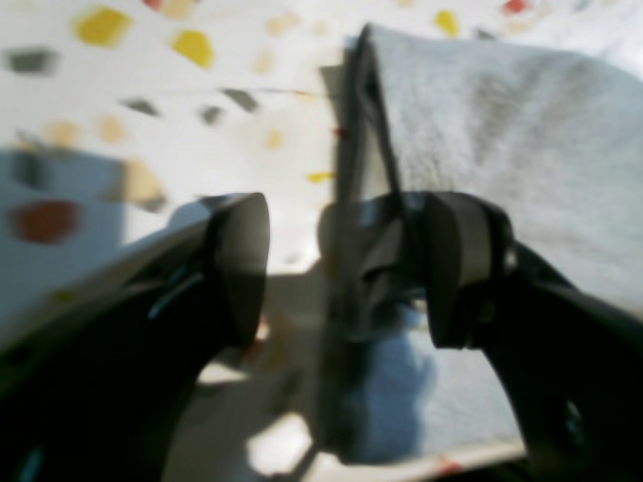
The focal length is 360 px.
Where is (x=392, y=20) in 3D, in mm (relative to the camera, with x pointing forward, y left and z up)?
(128, -25, 78)

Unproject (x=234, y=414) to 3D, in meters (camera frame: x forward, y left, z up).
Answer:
(0.108, 0.025, -0.050)

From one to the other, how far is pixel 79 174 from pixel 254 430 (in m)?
0.086

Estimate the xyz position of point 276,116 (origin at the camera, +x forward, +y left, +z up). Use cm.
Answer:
(11.6, 1.3, 3.9)

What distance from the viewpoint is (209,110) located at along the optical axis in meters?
0.111

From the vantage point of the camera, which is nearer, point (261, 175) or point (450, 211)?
point (450, 211)

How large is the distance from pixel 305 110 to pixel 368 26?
0.121ft

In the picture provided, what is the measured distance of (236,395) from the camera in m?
0.108

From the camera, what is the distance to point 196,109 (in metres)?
0.110

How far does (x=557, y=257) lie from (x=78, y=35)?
6.58 inches

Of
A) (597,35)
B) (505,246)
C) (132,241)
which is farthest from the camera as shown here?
(597,35)

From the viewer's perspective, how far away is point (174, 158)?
108 millimetres

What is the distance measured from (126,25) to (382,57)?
0.074m

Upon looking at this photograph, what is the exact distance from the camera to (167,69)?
108mm

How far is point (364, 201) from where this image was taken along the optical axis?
10.9 cm

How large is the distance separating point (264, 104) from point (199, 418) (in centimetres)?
9.4

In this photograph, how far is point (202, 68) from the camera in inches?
4.36

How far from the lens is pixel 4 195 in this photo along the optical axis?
9.7 cm

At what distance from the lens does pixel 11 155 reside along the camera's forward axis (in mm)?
98

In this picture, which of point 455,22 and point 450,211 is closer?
point 450,211

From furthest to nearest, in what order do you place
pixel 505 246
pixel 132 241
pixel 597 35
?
pixel 597 35, pixel 132 241, pixel 505 246
